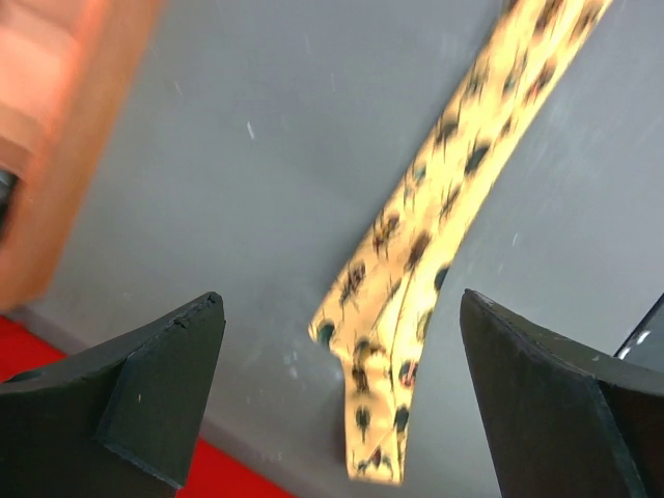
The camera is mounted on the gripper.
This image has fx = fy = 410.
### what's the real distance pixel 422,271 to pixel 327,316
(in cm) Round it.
~7 cm

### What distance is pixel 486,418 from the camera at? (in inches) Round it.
~5 in

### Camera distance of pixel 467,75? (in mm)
~245 mm

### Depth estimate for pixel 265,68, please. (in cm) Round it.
~25 cm

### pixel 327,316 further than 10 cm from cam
yes

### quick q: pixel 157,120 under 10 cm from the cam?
no

